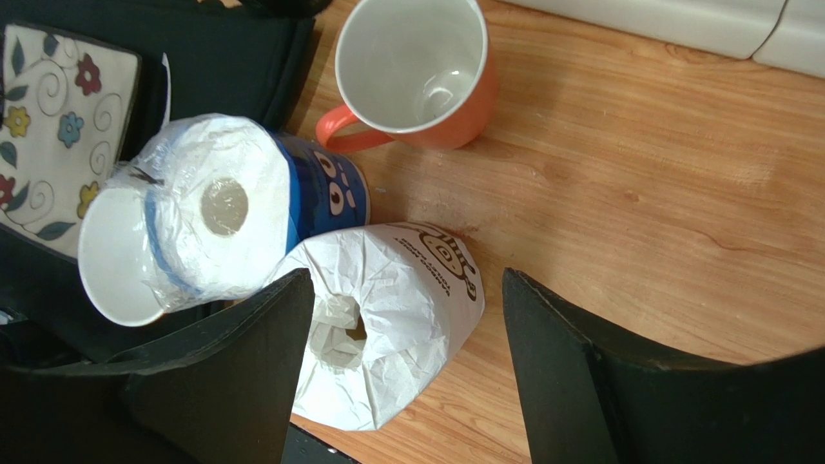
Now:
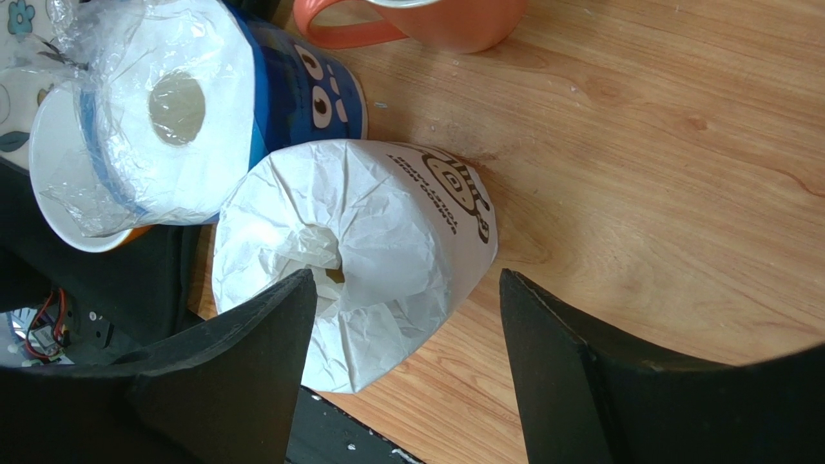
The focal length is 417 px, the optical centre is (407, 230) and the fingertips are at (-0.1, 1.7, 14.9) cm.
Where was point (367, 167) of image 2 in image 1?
[380, 249]
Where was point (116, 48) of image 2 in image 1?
[191, 170]
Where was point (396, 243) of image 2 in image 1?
[405, 305]
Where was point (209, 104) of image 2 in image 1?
[251, 204]
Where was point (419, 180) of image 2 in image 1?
[419, 256]
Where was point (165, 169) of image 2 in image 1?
[219, 256]
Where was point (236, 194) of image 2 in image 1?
[276, 273]
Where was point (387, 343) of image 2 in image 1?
[401, 385]
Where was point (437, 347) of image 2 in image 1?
[439, 394]
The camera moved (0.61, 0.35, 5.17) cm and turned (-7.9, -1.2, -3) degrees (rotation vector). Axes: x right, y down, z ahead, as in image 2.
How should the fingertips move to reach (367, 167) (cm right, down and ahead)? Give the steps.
In image 1: (380, 249)
Lens distortion: small
Corrected for the turn = (380, 249) rotated by (7.9, 1.2, 3) degrees = (389, 190)
Shift in y = 190 − 167 = 23 px
Pixels from centre = 190 − 230 = -40 px
Depth = (focal length × move down − pixels from centre × move ahead) ÷ shift = (417 × 0.35 − (-40) × 5.17) ÷ 23 = (145.95 − (-206.8)) ÷ 23 = 352.75 ÷ 23 = 15.3 cm
Right of the camera = (x − centre x) × depth ÷ focal length = (367 − 407) × 15.3 ÷ 417 = -1.5 cm
Down from the camera = (y − centre y) × depth ÷ focal length = (167 − 230) × 15.3 ÷ 417 = -2.3 cm
From the fingertips = (right, down, depth) − fingertips = (-1.5, -2.3, 15.3) − (-0.1, 1.7, 14.9) = (-1.4, -4.0, 0.4) cm
Between the fingers? no
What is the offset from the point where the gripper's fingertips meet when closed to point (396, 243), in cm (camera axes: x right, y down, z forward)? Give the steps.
In image 1: (405, 305)
Lens distortion: small
Corrected for the turn = (405, 305) rotated by (7.9, 1.2, 3) degrees = (411, 247)
Shift in x = 411 − 396 = 15 px
Pixels from centre = 411 − 407 = 4 px
Depth = (focal length × move right − pixels from centre × move ahead) ÷ shift = (417 × 0.61 − 4 × 5.17) ÷ 15 = (254.37 − 20.68) ÷ 15 = 233.69 ÷ 15 = 15.6 cm
Right of the camera = (x − centre x) × depth ÷ focal length = (396 − 407) × 15.6 ÷ 417 = -0.4 cm
Down from the camera = (y − centre y) × depth ÷ focal length = (243 − 230) × 15.6 ÷ 417 = 0.5 cm
From the fingertips = (right, down, depth) − fingertips = (-0.4, 0.5, 15.6) − (-0.1, 1.7, 14.9) = (-0.3, -1.2, 0.7) cm
Between the fingers? maybe
